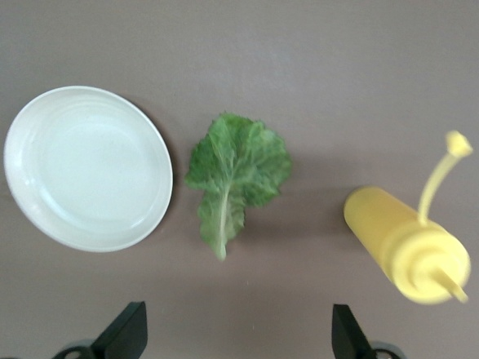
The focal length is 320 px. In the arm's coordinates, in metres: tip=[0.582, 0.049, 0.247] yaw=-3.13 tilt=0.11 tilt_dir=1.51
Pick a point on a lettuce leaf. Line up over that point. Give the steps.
Lettuce leaf: at (240, 162)
Spot straight below the gripper: (254, 201)
Error right in the picture ~ -0.014 m
Error up in the picture ~ 0.051 m
Picture right, in the arm's axes = (cos(yaw), sin(yaw)) = (cos(-3.13), sin(-3.13)) = (-1.000, -0.012)
Picture up, in the arm's axes = (-sin(yaw), cos(yaw)) = (0.012, -1.000)
Move = error right * picture right + error up * picture up = -0.014 * (-1.000, -0.012) + 0.051 * (0.012, -1.000) = (0.015, -0.051) m
New position = tip + move = (0.582, 0.049) + (0.015, -0.051) = (0.597, -0.002) m
Length of the move = sqrt(0.015**2 + (-0.051)**2) = 0.053 m
Lined up before the move (within 0.02 m)? 0.053 >= 0.02, so no
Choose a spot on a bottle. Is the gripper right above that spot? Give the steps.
Bottle: at (419, 256)
Spot straight below the gripper: (254, 201)
Error right in the picture ~ 0.133 m
Error up in the picture ~ -0.007 m
Picture right, in the arm's axes = (cos(yaw), sin(yaw)) = (cos(-3.13), sin(-3.13)) = (-1.000, -0.012)
Picture up, in the arm's axes = (-sin(yaw), cos(yaw)) = (0.012, -1.000)
Move = error right * picture right + error up * picture up = 0.133 * (-1.000, -0.012) + (-0.007) * (0.012, -1.000) = (-0.133, 0.005) m
New position = tip + move = (0.582, 0.049) + (-0.133, 0.005) = (0.449, 0.054) m
Length of the move = sqrt((-0.133)**2 + 0.005**2) = 0.133 m
Lined up (within 0.02 m)? 0.133 >= 0.02, so no
